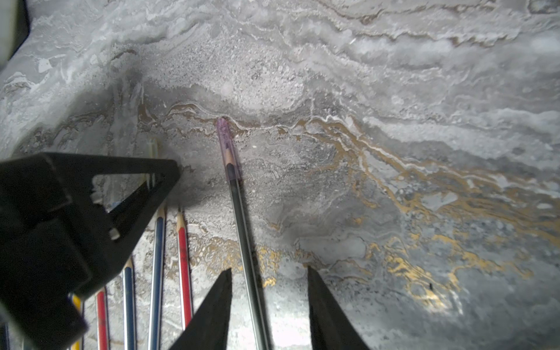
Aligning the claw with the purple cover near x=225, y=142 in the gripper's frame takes four centimetres to the left and four centimetres up.
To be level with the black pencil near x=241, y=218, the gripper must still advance five centimetres.
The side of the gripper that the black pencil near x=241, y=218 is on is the left.
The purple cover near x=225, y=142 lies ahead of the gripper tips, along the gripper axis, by nine centimetres.
